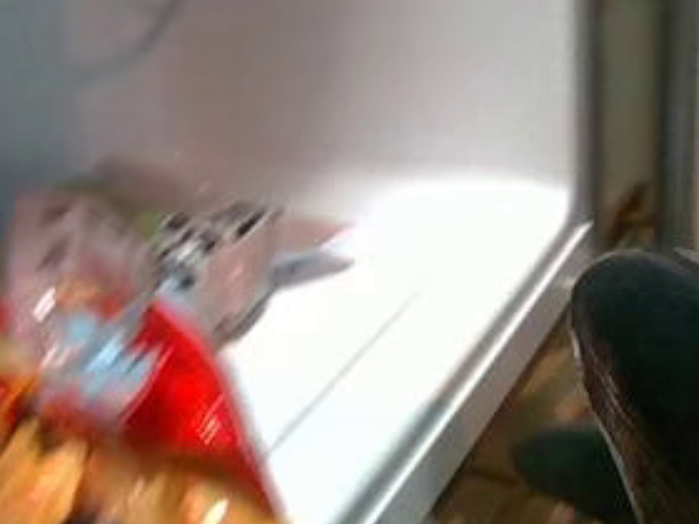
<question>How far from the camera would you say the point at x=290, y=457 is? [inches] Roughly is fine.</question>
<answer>12</answer>
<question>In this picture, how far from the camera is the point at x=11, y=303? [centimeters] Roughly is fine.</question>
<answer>27</answer>
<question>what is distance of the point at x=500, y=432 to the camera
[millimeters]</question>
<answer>388</answer>
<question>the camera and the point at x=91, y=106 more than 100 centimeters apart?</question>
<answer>nope</answer>
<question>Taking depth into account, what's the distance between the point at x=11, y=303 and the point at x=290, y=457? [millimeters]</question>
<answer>98</answer>
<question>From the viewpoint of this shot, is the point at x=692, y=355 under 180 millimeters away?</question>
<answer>yep</answer>
